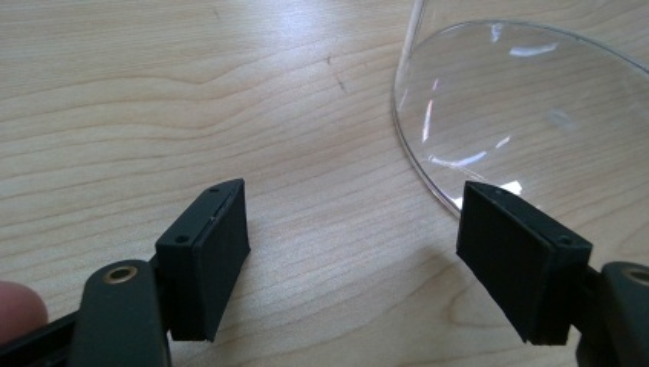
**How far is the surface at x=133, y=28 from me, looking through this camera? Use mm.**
roughly 157mm

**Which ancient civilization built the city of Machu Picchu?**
The Inca civilization

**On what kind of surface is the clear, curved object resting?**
A light wood-grain surface

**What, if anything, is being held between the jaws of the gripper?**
Nothing

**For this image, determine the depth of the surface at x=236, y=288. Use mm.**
roughly 100mm

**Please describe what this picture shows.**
Two black gripper jaws are open above a light wood-grain surface, with a clear, rounded object at the upper right and part of what appears to be a fingertip at the lower left edge.

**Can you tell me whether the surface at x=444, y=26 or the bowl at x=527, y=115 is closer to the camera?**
the bowl at x=527, y=115

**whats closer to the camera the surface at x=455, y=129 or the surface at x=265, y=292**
the surface at x=265, y=292

